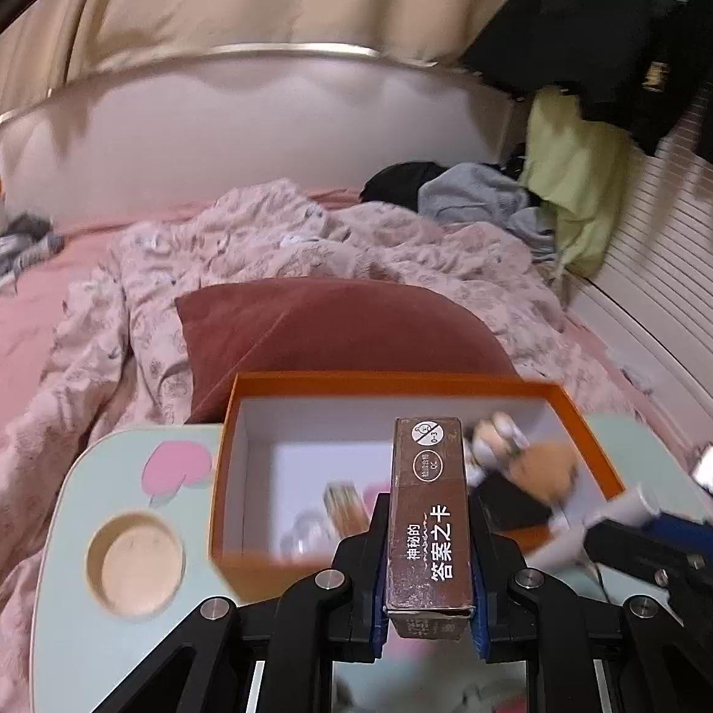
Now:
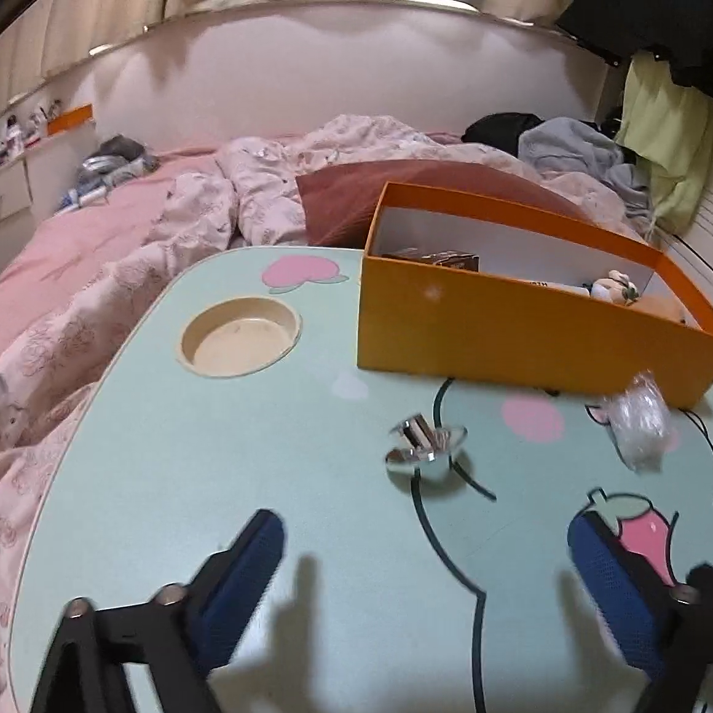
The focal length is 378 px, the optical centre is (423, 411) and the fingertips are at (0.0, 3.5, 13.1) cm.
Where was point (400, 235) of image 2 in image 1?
[261, 429]
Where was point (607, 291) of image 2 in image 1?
[489, 449]
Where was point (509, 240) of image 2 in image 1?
[381, 412]
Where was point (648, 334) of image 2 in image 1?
[524, 530]
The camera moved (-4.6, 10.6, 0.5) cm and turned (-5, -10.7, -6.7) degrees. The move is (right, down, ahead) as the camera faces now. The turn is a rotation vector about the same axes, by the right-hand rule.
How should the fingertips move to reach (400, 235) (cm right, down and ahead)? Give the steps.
Match in image 1: (261, 429)
Lens distortion: too large to triangulate
Depth by eye: about 26.1 cm
Right of the camera: about -1.7 cm
Down from the camera: about -13.2 cm
From the fingertips = (right, down, depth) - fingertips = (-1.7, -13.2, 26.1) - (0.0, 3.5, 13.1) = (-1.7, -16.7, 13.0) cm
Between the fingers? no
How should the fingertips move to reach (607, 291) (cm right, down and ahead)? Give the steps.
Match in image 1: (489, 449)
Lens distortion: too large to triangulate
Depth by eye: about 26.3 cm
Right of the camera: about 14.6 cm
Down from the camera: about -9.6 cm
From the fingertips = (right, down, depth) - fingertips = (14.6, -9.6, 26.3) - (0.0, 3.5, 13.1) = (14.6, -13.1, 13.2) cm
Between the fingers? no
